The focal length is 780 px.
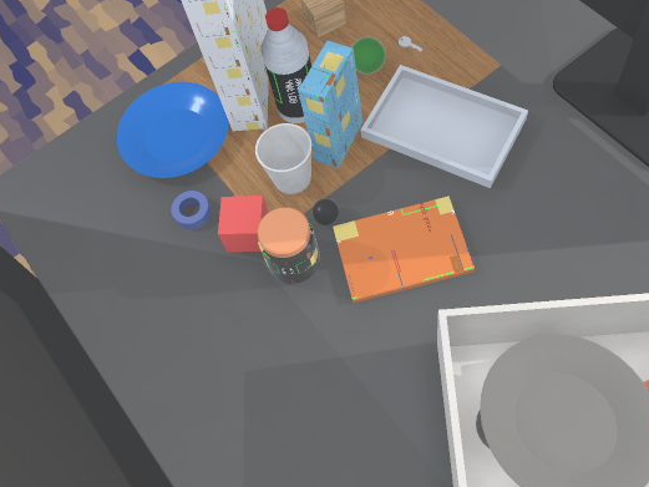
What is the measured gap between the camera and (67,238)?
116.8 centimetres

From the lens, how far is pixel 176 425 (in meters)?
1.025

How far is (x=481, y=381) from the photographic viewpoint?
1.002 metres

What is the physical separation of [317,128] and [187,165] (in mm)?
225

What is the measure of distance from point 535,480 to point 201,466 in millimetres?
412

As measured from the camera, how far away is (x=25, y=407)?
82.1 cm

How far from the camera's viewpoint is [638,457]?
2.865 feet

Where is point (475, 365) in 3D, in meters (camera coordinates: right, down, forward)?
(0.194, 0.157, 1.012)

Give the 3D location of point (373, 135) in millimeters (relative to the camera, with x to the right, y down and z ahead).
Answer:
(72, -161, 1160)

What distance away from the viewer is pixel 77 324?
3.624 ft

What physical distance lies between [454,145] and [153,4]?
1.651 metres

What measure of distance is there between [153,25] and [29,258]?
58.26 inches

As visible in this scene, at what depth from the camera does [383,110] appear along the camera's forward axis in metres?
1.197

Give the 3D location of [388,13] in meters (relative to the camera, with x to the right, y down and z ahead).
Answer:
(0.104, -0.380, 1.282)

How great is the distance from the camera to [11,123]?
234.9 centimetres

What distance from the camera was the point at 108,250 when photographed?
115.0 cm
